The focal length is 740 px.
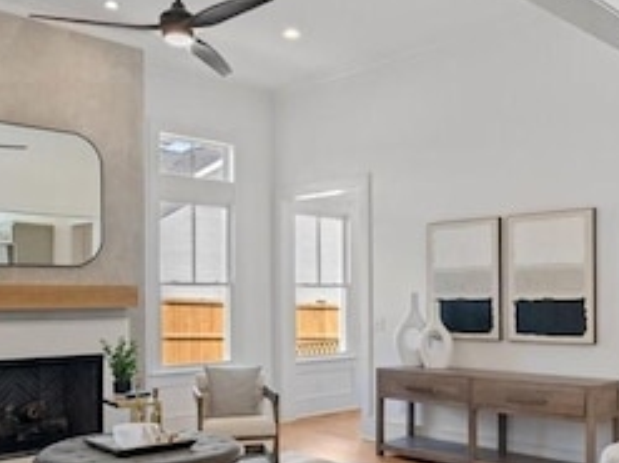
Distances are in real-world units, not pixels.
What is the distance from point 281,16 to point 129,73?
1461 mm

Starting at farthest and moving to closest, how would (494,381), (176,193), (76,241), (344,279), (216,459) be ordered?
(344,279)
(176,193)
(76,241)
(494,381)
(216,459)

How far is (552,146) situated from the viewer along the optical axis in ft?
18.3

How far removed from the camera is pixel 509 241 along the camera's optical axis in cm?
577

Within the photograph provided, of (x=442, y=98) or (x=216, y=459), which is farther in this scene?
(x=442, y=98)

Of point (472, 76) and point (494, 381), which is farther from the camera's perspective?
point (472, 76)

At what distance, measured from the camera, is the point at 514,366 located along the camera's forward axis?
5648 mm

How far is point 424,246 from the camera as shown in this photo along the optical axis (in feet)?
21.2

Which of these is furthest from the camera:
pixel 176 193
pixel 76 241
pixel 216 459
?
pixel 176 193

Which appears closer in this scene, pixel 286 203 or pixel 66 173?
pixel 66 173

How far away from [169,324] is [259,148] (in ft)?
6.81

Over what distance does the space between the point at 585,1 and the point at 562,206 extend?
3.01 meters

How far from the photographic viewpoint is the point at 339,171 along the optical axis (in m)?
7.30

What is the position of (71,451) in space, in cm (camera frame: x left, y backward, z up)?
(128, -407, -121)

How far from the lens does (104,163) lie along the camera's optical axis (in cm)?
629

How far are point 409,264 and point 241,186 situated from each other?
6.86 feet

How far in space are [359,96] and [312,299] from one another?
2422mm

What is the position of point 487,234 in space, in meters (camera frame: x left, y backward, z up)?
(-1.45, -5.91, -0.03)

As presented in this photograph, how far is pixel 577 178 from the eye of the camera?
5399 mm

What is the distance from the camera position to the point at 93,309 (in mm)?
6059

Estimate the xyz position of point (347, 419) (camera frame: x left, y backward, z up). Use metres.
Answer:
(-0.42, -7.84, -2.04)

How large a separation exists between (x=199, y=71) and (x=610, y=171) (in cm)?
399

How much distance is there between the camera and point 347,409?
8298 millimetres
